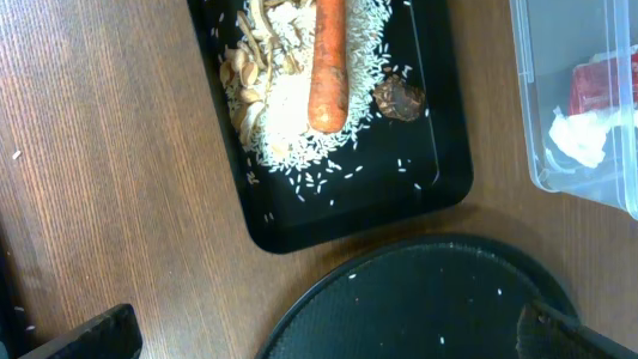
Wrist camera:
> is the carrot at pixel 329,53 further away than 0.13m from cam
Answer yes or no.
Yes
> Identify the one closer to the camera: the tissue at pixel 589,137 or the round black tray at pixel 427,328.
The tissue
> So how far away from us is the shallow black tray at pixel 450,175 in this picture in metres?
0.341m
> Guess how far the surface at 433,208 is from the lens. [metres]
0.333m
